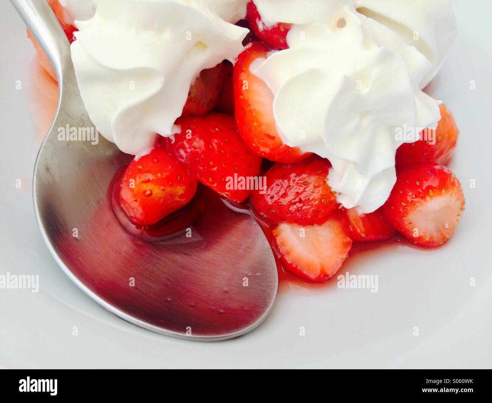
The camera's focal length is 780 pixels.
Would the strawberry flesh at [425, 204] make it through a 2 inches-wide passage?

Yes

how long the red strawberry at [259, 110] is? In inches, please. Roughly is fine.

~1 inch

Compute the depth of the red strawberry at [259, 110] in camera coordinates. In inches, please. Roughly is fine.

~7 inches

